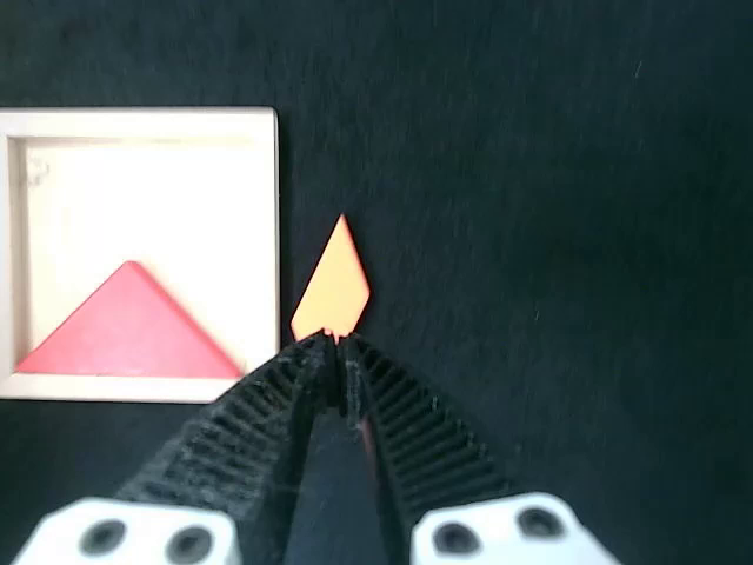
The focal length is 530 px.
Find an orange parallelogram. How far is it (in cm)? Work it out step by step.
Pixel: (333, 286)
Edges: (313, 274), (367, 299)
Apparent size = sqrt((367 - 313)**2 + (299 - 274)**2) = 60 px
Actual size ~ 2.5 cm
Distance = focal length * actual size / apparent size = 530 * 2.5 / 60 = 22.1 cm
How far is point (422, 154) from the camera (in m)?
0.228
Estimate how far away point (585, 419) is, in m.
0.232
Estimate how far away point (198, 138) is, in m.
0.226
